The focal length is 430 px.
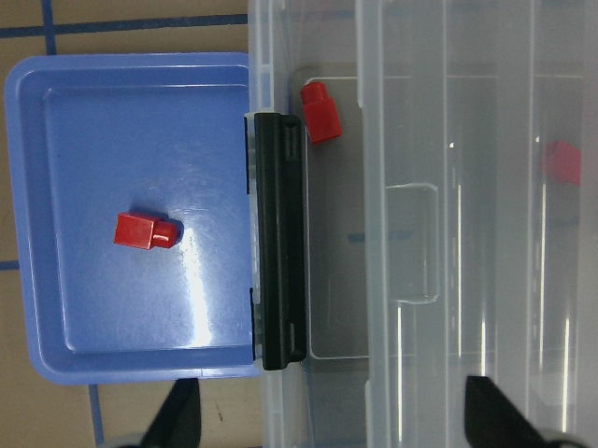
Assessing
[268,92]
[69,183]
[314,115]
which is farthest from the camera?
[69,183]

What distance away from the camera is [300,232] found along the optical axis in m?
0.308

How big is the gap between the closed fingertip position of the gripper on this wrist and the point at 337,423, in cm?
37.4

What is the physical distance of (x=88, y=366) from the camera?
460mm

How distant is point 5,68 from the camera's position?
44.4 centimetres

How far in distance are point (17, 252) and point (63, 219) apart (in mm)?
62

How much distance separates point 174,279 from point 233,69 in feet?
0.754

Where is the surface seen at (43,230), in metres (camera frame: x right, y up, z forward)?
(-0.270, -0.007, 0.449)

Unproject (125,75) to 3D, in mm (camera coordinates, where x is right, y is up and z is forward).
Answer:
(-177, 149, 431)

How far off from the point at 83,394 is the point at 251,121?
380mm

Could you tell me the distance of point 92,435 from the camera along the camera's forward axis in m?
0.484

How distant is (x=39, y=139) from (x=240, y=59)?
22.3cm

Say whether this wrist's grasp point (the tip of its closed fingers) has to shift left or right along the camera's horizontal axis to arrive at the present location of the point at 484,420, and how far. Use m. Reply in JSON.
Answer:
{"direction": "right", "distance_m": 0.043}

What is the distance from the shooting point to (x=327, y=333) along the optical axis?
1.580 ft

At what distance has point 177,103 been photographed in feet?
1.485

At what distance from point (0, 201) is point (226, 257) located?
245 millimetres

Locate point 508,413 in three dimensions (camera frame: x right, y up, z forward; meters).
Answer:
(0.056, -0.052, 0.118)

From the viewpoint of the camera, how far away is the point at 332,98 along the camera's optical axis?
16.84 inches

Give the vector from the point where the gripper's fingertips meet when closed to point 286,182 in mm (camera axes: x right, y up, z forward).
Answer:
(-23, 87, 139)

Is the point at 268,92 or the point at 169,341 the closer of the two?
the point at 268,92

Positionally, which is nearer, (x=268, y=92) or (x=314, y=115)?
(x=268, y=92)

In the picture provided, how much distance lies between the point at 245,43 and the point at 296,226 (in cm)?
24.5

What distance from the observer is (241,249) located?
0.470 m

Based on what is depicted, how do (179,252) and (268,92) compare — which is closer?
(268,92)

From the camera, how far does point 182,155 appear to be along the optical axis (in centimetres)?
45.8

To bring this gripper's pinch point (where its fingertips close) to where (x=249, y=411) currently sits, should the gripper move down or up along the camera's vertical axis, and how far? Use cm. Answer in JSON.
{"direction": "down", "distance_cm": 15.5}

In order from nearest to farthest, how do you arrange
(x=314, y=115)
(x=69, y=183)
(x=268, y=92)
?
(x=268, y=92)
(x=314, y=115)
(x=69, y=183)
